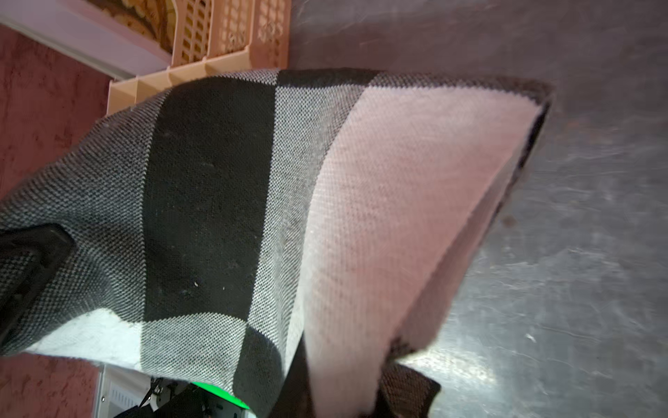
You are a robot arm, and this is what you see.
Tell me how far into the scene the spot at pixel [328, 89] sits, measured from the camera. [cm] 14.0 centimeters
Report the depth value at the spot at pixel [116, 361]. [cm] 17.1 centimeters
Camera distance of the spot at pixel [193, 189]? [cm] 16.3 centimeters
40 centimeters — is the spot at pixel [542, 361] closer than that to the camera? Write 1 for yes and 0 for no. 1
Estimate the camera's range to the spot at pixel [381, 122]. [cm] 10.6 centimeters
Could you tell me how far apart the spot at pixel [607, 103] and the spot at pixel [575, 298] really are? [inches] 7.9 inches
